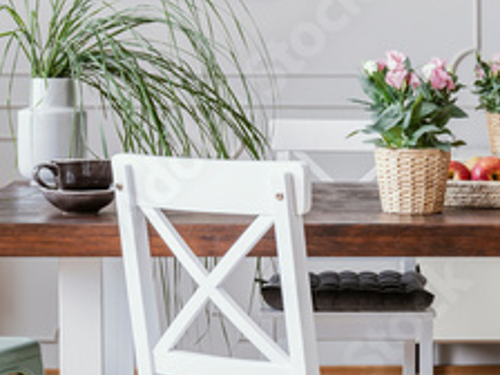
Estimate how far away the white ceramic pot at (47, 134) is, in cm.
257.2
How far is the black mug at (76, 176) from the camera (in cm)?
219.7
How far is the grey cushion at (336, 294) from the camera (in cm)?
303.3
